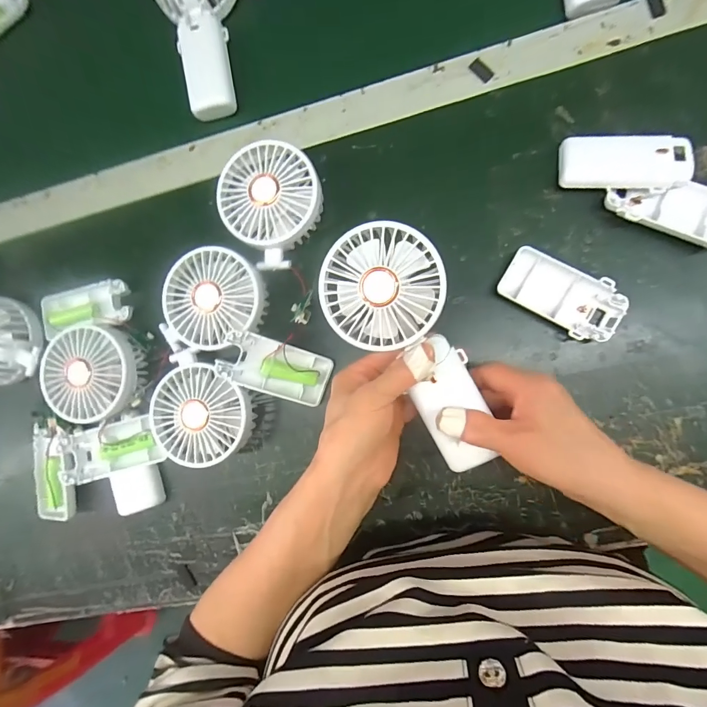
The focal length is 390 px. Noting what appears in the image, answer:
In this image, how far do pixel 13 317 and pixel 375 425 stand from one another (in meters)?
0.380

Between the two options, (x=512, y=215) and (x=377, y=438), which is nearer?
(x=377, y=438)

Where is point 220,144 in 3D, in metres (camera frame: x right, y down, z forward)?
(-0.130, -0.204, 0.380)

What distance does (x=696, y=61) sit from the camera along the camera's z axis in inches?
12.93

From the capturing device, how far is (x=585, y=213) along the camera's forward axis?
328 mm

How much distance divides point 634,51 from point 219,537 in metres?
0.565

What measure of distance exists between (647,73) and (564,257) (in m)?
0.175

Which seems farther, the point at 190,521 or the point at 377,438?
the point at 190,521

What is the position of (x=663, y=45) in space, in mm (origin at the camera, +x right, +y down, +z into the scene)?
(261, -259, 328)

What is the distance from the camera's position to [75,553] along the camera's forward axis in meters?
0.391

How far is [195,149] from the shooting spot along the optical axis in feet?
1.267

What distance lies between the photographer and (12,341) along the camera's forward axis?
37.9 cm

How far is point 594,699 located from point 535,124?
0.386 metres

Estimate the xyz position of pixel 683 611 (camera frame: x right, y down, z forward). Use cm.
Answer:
(16.0, 12.6, 18.9)

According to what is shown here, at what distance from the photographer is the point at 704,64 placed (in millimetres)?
328

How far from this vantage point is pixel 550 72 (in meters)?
0.332

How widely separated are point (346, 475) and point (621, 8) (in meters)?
0.442

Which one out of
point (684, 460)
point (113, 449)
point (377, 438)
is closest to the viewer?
point (377, 438)

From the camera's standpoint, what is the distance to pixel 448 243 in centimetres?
34.0

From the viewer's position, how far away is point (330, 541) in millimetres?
271

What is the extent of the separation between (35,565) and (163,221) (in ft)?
1.236

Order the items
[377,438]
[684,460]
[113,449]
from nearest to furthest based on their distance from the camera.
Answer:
1. [377,438]
2. [684,460]
3. [113,449]

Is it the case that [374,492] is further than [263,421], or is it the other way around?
[263,421]
